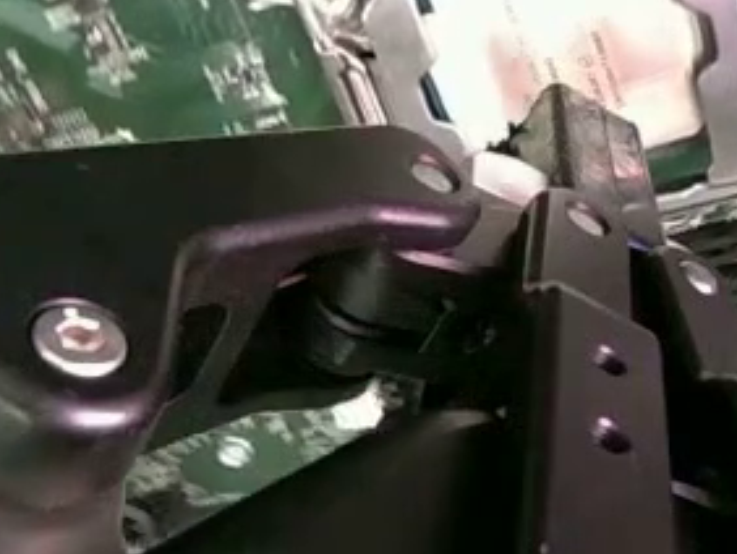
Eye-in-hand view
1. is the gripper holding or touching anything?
it's hard to tell, since the gripper's own parts hide much of the view, but nothing is clearly in its grip.
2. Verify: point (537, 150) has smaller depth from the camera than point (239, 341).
no
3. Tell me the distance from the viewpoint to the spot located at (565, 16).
17.1 cm
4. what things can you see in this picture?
there are dark gripper parts with screws and holes, green circuit board, some silvery metal parts and a pale plate with faint printing on it.
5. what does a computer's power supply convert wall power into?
low-voltage dc power
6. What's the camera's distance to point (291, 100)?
19.7 cm
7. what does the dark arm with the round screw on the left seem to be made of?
it looks like dark, smooth metal, maybe with a painted or anodized finish.
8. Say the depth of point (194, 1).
18.9 cm
